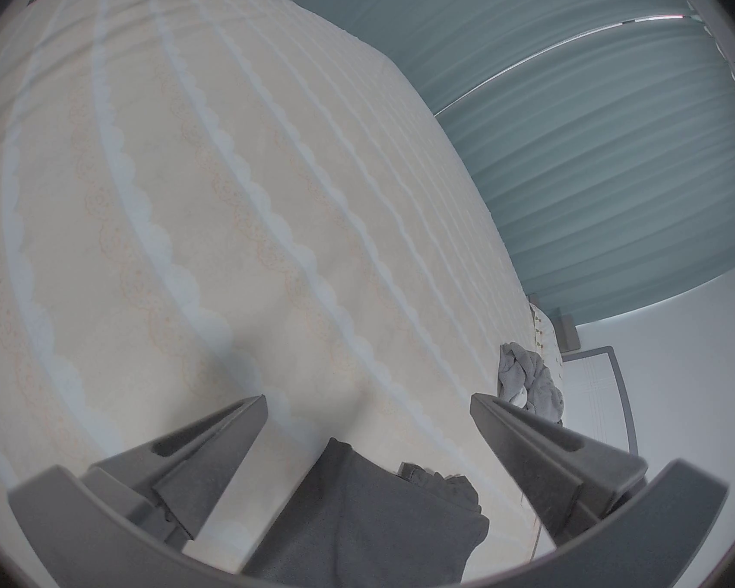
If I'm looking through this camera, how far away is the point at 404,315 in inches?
8.9 in, roughly.
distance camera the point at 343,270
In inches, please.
Depth: 7.2 in.
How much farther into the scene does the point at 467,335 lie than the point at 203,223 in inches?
The point at 467,335 sits 8.5 in further back.
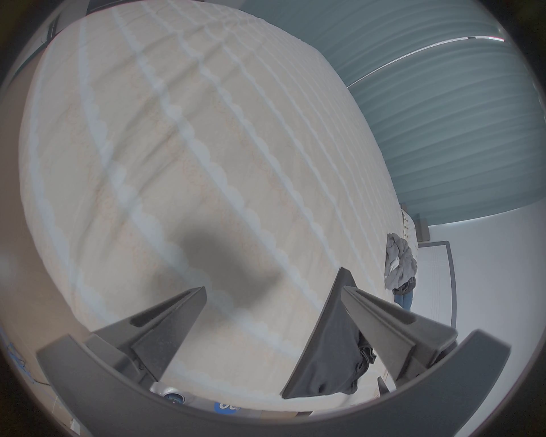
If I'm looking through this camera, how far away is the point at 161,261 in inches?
3.7 in, roughly.
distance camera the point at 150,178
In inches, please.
Depth: 3.8 in.
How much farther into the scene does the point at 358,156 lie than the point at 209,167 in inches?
The point at 358,156 sits 11.7 in further back.
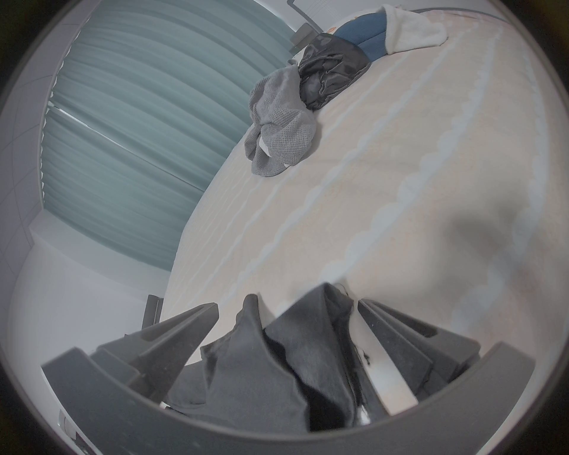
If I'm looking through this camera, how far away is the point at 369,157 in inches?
4.9 in, roughly.
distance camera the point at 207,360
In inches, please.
Depth: 5.8 in.
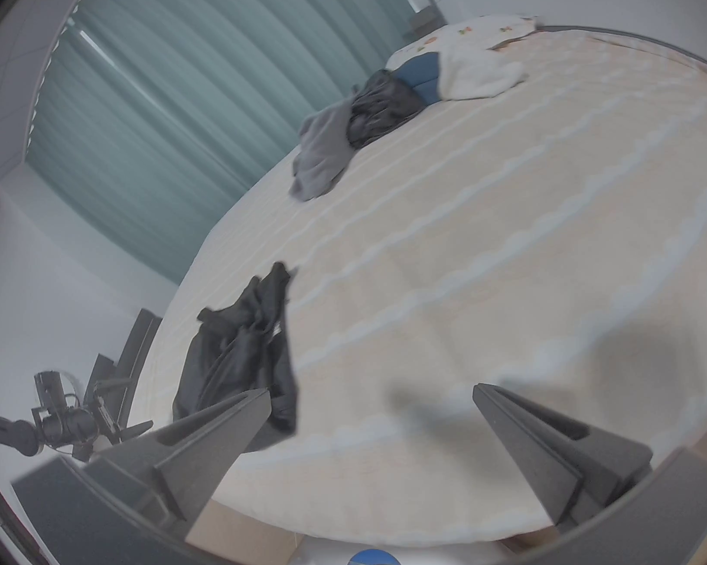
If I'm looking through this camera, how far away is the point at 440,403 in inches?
4.6 in, roughly.
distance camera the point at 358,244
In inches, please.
Depth: 9.7 in.
